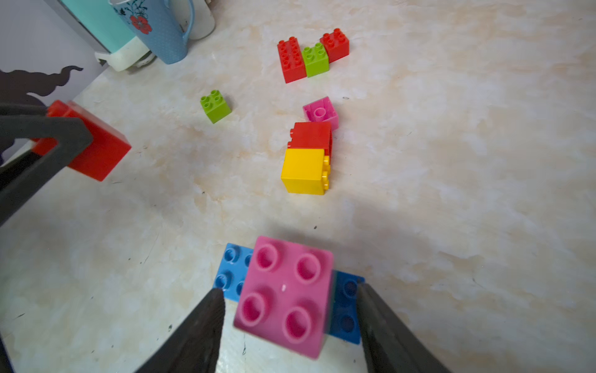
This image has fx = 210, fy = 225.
(1) Is the green brick at (216, 108) higher or lower than the gripper's aim point in the wrist camera, and by what distance? Use m. Answer in JSON. Count up as positive.
Solution: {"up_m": 0.042}
(2) Measured only along the gripper's pointing direction, how far away from the fingertips is the yellow brick at (305, 171)? Use m. Answer in JSON.
Solution: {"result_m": 0.116}
(3) I'm teleoperating. How do I nudge the gripper in its own frame to get to the pink brick at (284, 297)? Use m. Answer in JSON. Count right and up and forward as positive.
Solution: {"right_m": -0.003, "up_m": 0.016, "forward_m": -0.011}
(4) Gripper needs to face the yellow brick at (305, 171). What's the shift across and up/down? Use m. Answer in JSON. Use signs: + is right and up.
Solution: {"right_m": 0.013, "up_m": 0.006}
(5) Tell me whether the green brick at (216, 108) is left or right of the end effector. Answer in JSON.
Solution: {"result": "left"}
